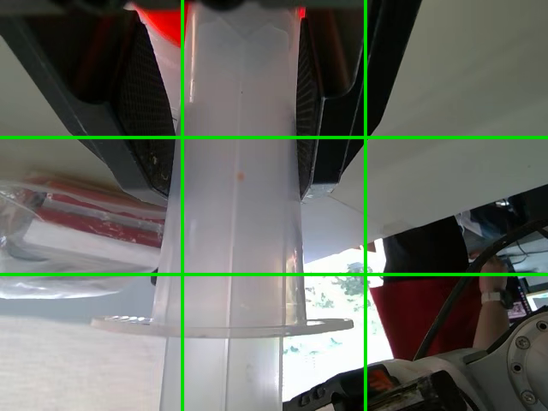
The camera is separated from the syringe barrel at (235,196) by 7.8 cm.
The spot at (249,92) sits 8.5 cm from the camera.
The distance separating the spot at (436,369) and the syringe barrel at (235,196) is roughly 14.6 cm.
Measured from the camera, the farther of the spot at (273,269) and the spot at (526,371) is the spot at (526,371).
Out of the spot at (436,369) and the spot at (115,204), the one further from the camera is the spot at (115,204).
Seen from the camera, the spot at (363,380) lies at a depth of 12.7 cm.
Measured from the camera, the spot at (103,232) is 37.4 cm away.
